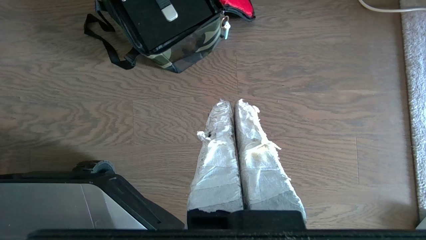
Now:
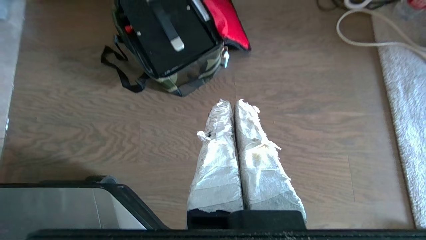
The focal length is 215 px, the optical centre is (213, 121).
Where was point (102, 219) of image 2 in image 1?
[94, 216]
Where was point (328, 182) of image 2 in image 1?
[333, 165]
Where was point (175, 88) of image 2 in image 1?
[170, 64]
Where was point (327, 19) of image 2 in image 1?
out of view
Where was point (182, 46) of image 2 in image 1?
[175, 16]
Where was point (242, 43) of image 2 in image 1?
[245, 10]
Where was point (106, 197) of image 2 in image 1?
[96, 193]
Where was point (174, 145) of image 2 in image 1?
[170, 126]
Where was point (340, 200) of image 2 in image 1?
[344, 183]
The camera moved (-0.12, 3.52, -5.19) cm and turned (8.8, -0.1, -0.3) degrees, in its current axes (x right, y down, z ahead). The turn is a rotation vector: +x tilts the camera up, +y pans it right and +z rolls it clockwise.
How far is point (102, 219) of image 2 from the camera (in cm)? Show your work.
Same point in image 1: (94, 216)
Lens distortion: small
With the camera's turn undone = (94, 216) rotated by (-8.8, 0.1, 0.3) degrees = (84, 258)
Shift in y = 258 − 219 = 39 px
Pixels from centre = 258 − 121 = 137 px
Depth = (focal length × move down − pixels from centre × move ahead) / shift = (215 × 3.52 − 137 × (-5.19)) / 39 = (756.8 − (-711.03)) / 39 = 1467.83 / 39 = 37.6 cm
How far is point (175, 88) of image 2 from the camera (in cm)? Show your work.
Same point in image 1: (170, 64)
Lens distortion: small
With the camera's turn undone = (170, 64) rotated by (-8.8, 0.1, 0.3) degrees = (172, 98)
Shift in y = 98 − 88 = 10 px
Pixels from centre = 98 − 121 = -23 px
Depth = (focal length × move down − pixels from centre × move ahead) / shift = (215 × 3.52 − (-23) × (-5.19)) / 10 = (756.8 − 119.37) / 10 = 637.43 / 10 = 63.7 cm
